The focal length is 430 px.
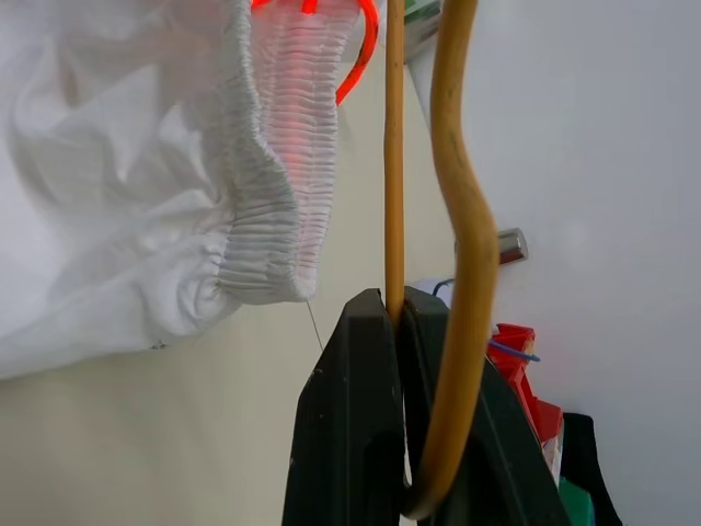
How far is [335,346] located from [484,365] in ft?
0.077

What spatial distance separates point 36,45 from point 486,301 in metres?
0.185

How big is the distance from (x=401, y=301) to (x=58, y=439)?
5.97 inches

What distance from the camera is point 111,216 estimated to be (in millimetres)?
136

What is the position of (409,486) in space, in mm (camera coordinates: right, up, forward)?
(9, -32, 61)

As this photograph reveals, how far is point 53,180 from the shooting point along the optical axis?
142mm

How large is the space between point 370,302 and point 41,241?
0.125 meters

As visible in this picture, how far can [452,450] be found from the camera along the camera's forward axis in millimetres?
57

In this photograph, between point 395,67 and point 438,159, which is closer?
point 438,159

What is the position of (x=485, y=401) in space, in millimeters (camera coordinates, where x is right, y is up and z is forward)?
(20, -20, 61)

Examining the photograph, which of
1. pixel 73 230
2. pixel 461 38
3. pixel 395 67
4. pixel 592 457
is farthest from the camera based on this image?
pixel 592 457

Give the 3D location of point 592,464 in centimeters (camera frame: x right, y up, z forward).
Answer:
(34.5, -28.2, 59.9)

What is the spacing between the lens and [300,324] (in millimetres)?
291

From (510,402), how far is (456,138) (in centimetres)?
3.8

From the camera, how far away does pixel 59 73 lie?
14.7 cm

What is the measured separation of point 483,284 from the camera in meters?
0.051

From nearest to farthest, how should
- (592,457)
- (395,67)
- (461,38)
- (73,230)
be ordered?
(461,38) < (395,67) < (73,230) < (592,457)

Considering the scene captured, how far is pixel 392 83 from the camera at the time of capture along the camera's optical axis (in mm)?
87

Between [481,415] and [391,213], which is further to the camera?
[391,213]

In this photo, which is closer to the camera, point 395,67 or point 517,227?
point 395,67

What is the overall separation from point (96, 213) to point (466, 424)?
0.432ft

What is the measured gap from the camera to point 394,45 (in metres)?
0.089

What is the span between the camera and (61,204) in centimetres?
14.1
